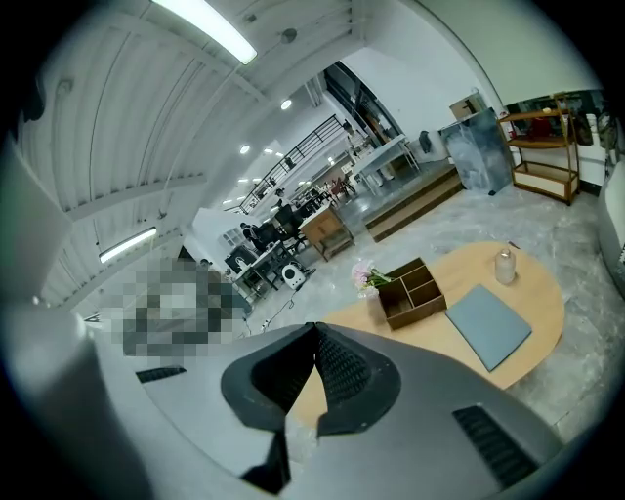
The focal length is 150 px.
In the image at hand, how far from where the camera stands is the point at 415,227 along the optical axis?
160.7 cm

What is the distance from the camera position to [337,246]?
8.600 ft

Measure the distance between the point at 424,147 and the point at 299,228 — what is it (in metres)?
2.645

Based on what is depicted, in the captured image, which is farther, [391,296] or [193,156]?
[193,156]

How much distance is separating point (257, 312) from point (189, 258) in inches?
116.01

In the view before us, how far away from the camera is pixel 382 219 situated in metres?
2.133

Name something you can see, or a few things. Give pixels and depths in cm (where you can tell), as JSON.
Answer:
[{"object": "dark wooden organiser box", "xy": [412, 290], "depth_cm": 42.1}, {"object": "small glass jar", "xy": [503, 267]}]

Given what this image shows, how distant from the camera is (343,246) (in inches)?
103.72

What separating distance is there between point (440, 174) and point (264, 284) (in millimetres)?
4448

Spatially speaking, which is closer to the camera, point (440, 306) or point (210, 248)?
point (440, 306)

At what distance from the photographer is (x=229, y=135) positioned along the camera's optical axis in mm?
2035

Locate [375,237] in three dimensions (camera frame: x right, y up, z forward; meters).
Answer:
(0.836, 0.181, 1.956)

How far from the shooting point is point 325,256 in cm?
265.7

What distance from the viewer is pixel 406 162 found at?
3.221 metres

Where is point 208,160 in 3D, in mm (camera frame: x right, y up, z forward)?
(-2067, 1748, 2217)

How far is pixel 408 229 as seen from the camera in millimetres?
1680

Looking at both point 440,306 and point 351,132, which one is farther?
point 351,132

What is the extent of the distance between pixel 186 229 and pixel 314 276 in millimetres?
3596
